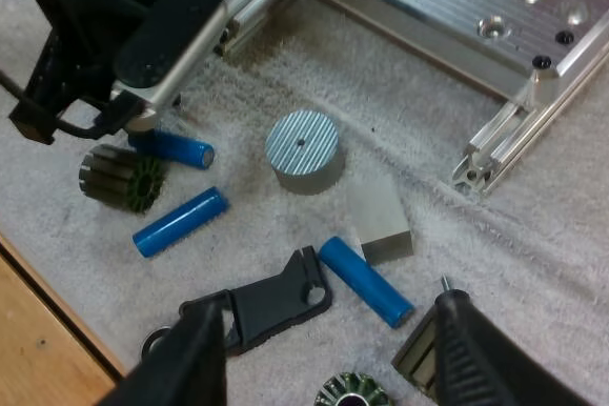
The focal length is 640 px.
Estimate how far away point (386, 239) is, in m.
0.367
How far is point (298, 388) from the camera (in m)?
0.372
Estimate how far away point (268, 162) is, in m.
0.451
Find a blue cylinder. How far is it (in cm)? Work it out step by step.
Position in the image: (366, 282)
Edge pixels: (324, 244), (403, 318)
Size in pixels = √((403 - 324)² + (318 - 244)²) = 108 px
True size ≈ 6.5 cm
Depth = focal length · true size / size in pixels = 640 · 6.5 / 108 = 38.5 cm
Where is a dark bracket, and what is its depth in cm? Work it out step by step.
Position in the image: (265, 306)
Edge pixels: (248, 285), (272, 336)
Size in pixels = √((272 - 248)² + (336 - 285)²) = 56 px
True size ≈ 3.3 cm
Depth = focal length · true size / size in pixels = 640 · 3.3 / 56 = 37.7 cm
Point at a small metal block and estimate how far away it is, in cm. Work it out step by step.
Position in the image: (303, 150)
Edge pixels: (288, 115), (324, 190)
Size in pixels = √((324 - 288)² + (190 - 115)²) = 83 px
True size ≈ 5.6 cm
Depth = focal length · true size / size in pixels = 640 · 5.6 / 83 = 43.2 cm
